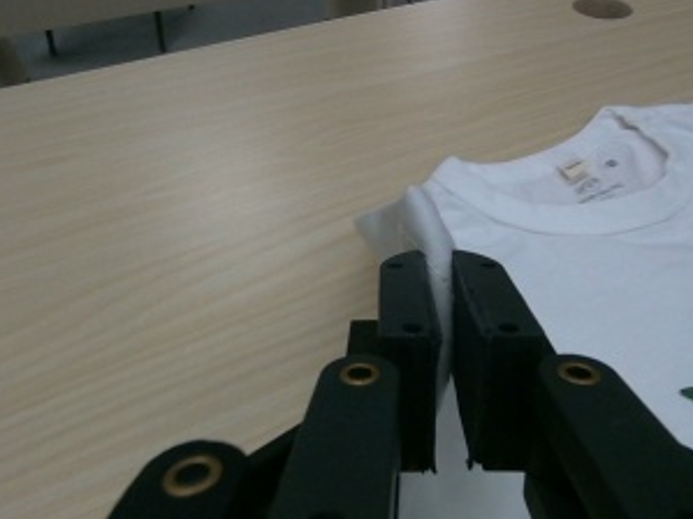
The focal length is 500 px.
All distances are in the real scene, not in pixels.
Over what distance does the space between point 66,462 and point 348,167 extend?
0.183m

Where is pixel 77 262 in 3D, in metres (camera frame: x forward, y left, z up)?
(0.244, 0.124, -0.002)

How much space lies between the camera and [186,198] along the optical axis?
10.67 inches

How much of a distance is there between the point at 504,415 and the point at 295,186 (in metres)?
0.210

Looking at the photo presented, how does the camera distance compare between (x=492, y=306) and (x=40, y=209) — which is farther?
(x=40, y=209)

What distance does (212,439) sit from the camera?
179 millimetres

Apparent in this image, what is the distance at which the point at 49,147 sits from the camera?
1.032 feet

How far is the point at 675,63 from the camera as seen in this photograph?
13.32 inches

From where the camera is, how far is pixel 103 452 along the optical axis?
180 millimetres

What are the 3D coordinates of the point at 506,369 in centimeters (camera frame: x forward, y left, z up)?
(7.7, -2.5, -1.7)

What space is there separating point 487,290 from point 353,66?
0.310m

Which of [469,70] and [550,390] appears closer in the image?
[550,390]

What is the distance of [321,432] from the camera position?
2.40 inches

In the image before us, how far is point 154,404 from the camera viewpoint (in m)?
0.190

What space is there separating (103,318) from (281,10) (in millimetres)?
2360

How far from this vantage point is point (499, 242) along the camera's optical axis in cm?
22.9

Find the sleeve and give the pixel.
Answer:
[416,216]

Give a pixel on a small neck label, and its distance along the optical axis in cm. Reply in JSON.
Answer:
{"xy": [587, 179], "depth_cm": 25.7}
